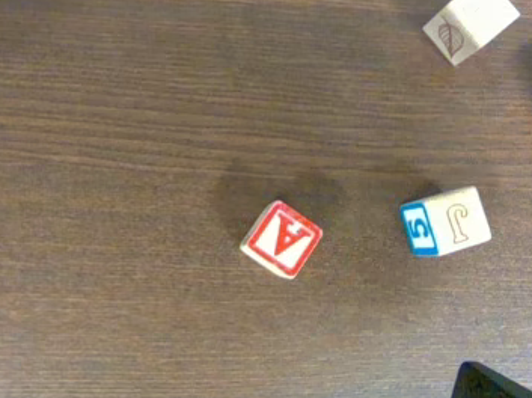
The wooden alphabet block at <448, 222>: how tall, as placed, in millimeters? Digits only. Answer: 32
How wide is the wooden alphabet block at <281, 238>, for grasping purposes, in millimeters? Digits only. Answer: 31
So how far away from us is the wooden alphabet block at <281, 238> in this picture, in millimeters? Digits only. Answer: 250
